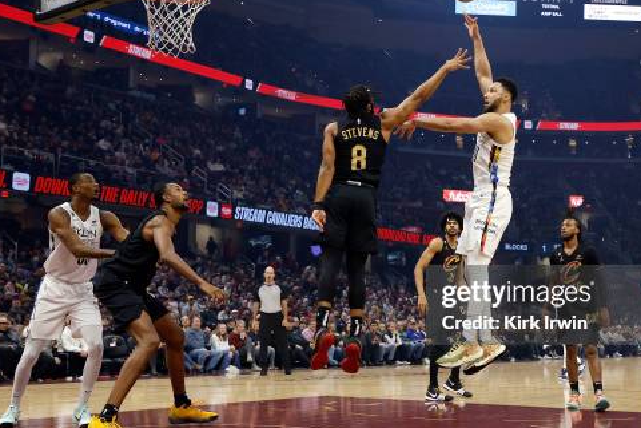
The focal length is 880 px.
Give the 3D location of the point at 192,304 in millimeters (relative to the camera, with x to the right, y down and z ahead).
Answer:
(-3151, 2230, 21988)

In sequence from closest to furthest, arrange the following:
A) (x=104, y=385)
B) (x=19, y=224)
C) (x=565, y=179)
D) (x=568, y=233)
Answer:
(x=568, y=233) → (x=104, y=385) → (x=19, y=224) → (x=565, y=179)

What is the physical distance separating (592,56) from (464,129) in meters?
45.8

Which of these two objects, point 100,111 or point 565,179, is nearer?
point 100,111

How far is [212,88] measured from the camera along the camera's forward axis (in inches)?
1463

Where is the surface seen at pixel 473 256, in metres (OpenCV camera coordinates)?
(1.41, 0.39, 8.08)

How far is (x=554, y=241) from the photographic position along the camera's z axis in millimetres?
43946

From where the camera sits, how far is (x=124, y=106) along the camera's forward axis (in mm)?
31522

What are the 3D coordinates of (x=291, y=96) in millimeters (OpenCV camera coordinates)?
(-1228, -5013, 37976)

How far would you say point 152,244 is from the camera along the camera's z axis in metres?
7.65

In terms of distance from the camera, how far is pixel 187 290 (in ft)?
80.5

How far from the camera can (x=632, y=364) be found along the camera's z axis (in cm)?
2315

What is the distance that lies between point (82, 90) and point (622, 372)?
802 inches

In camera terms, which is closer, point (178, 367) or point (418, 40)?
point (178, 367)

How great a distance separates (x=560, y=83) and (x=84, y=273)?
4621cm

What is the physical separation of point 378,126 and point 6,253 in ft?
61.3

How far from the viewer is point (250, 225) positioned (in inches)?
1273

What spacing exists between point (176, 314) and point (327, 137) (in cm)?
1440

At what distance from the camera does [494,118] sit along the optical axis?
7.75 m

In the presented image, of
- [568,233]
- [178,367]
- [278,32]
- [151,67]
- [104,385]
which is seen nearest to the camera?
[178,367]

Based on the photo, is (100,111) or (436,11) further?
(436,11)

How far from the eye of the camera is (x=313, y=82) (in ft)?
135

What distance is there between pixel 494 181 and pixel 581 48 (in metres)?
44.6
